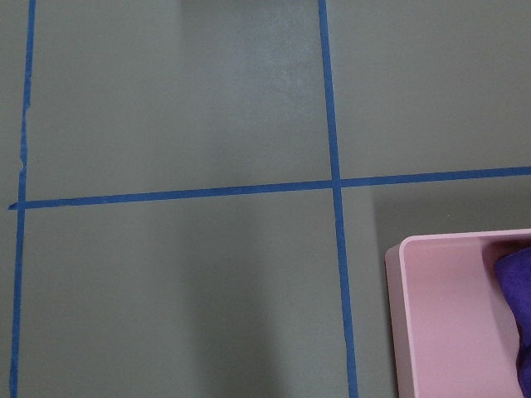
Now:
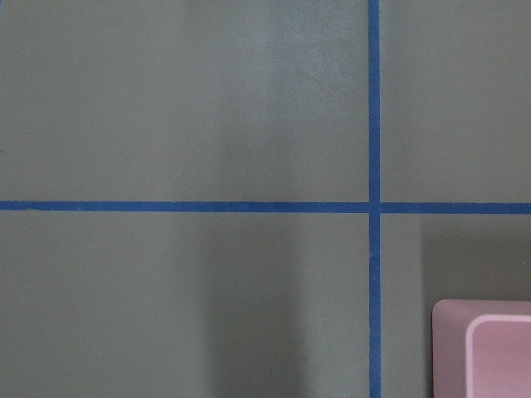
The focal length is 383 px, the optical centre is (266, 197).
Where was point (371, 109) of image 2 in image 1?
[328, 111]
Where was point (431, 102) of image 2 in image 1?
[372, 103]
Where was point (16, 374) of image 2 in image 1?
[55, 341]
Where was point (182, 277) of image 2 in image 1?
[191, 249]
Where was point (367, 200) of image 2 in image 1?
[330, 178]
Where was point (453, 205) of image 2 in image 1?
[394, 177]
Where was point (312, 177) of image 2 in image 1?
[287, 164]
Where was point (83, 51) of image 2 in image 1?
[103, 80]
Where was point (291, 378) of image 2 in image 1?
[282, 320]
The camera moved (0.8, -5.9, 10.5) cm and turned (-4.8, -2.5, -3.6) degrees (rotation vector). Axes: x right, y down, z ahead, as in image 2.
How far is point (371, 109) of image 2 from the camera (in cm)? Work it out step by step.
Same point in image 1: (328, 111)
Lens distortion: small
Without the rotation = (328, 111) rotated by (4.8, 2.5, 3.6) degrees = (353, 80)
Parallax in y = 80 − 109 = -29 px
Pixels from centre = 80 − 197 = -117 px
Depth = (focal length × move down − pixels from centre × move ahead) / parallax = (383 × (-5.9) − (-117) × 10.5) / (-29) = (-2259.7 − (-1228.5)) / (-29) = -1031.2 / (-29) = 35.6 cm
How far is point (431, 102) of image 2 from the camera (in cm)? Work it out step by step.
Same point in image 1: (372, 103)
Lens distortion: small
Without the rotation = (372, 103) rotated by (4.8, 2.5, 3.6) degrees = (400, 74)
Parallax in x = 400 − 431 = -31 px
Pixels from centre = 400 − 266 = 134 px
Depth = (focal length × move right − pixels from centre × move ahead) / parallax = (383 × 0.8 − 134 × 10.5) / (-31) = (306.4 − 1407) / (-31) = -1100.6 / (-31) = 35.5 cm
